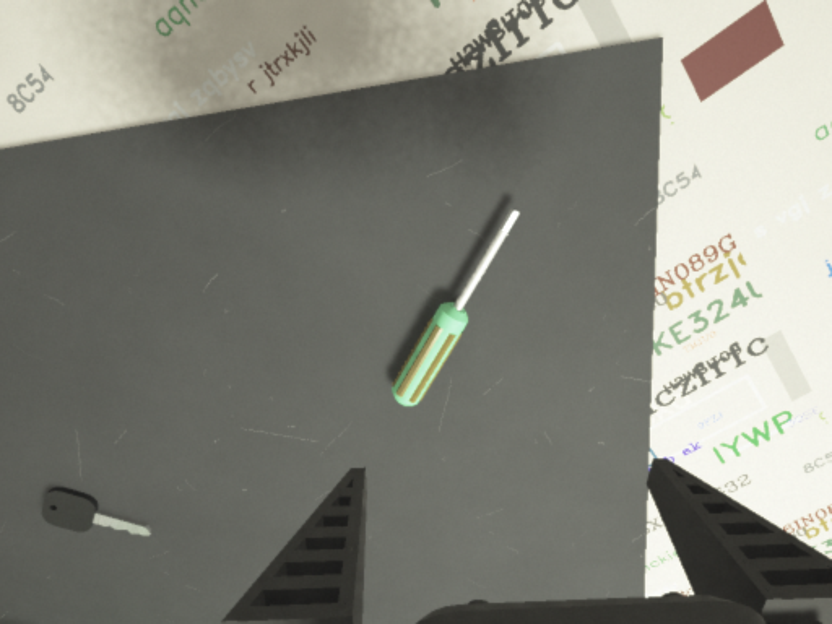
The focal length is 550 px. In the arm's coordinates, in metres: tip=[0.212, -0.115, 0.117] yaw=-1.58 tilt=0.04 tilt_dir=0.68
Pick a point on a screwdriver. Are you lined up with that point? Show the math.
Screwdriver: at (442, 330)
Where the gripper would land: (467, 299)
Gap right in the image ≈ -0.013 m
Gap up in the image ≈ -0.009 m
Image right, in the arm's axes = (cos(yaw), sin(yaw)) = (cos(-1.58), sin(-1.58)) = (-0.009, -1.000)
Image up, in the arm's axes = (-sin(yaw), cos(yaw)) = (1.000, -0.009)
Move = gap right * image right + gap up * image up = -0.013 * (-0.009, -1.000) + (-0.009) * (1.000, -0.009) = (-0.009, 0.013) m
Target = tip + move = (0.212, -0.115) + (-0.009, 0.013) = (0.203, -0.102) m
Distance to move = sqrt((-0.009)^2 + 0.013^2) = 0.016 m
Lined up (within 0.02 m)? 0.016 < 0.02, so yes
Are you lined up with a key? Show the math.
Key: at (83, 512)
Where the gripper would land: (467, 299)
Gap right in the image ≈ -0.211 m
Gap up in the image ≈ -0.127 m
Image right, in the arm's axes = (cos(yaw), sin(yaw)) = (cos(-1.58), sin(-1.58)) = (-0.009, -1.000)
Image up, in the arm's axes = (-sin(yaw), cos(yaw)) = (1.000, -0.009)
Move = gap right * image right + gap up * image up = -0.211 * (-0.009, -1.000) + (-0.127) * (1.000, -0.009) = (-0.125, 0.212) m
Target = tip + move = (0.212, -0.115) + (-0.125, 0.212) = (0.087, 0.097) m
Distance to move = sqrt((-0.125)^2 + 0.212^2) = 0.246 m
Lined up (within 0.02 m)? 0.246 >= 0.02, so no
